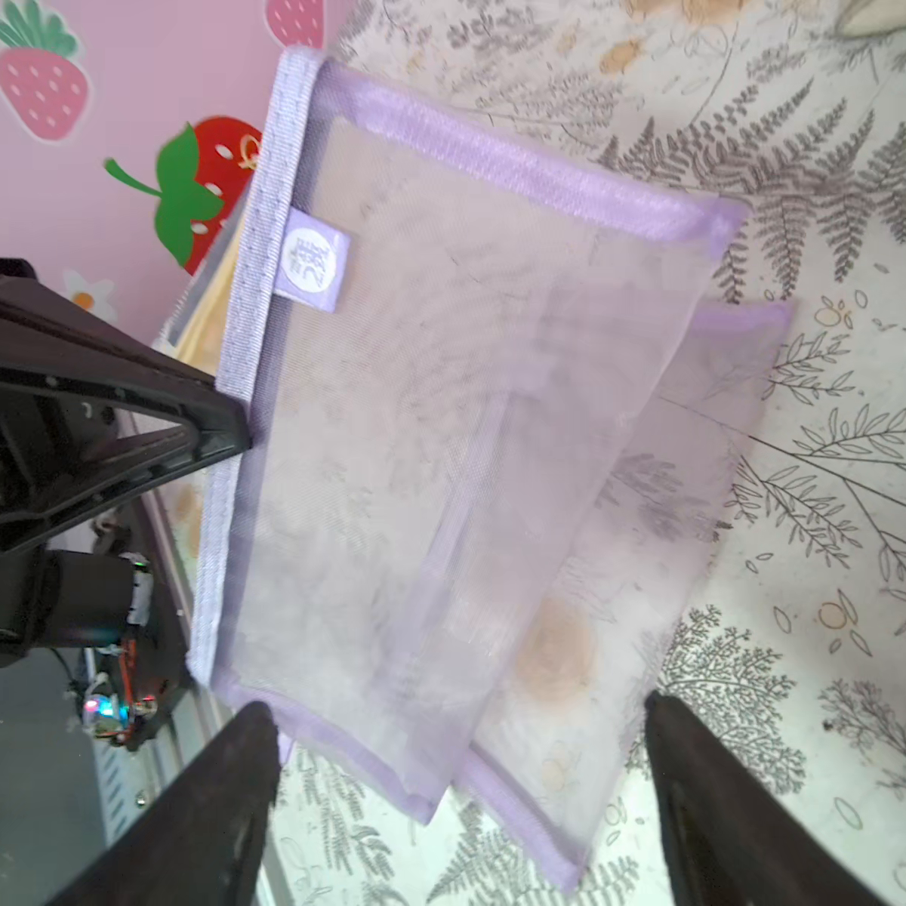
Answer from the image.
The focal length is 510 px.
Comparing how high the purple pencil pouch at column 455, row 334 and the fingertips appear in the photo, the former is higher.
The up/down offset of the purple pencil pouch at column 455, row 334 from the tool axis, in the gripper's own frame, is 52 millimetres up.
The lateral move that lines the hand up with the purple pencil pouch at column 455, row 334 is 2 millimetres to the left.
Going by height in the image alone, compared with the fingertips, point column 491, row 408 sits higher.
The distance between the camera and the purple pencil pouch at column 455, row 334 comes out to 134 millimetres.
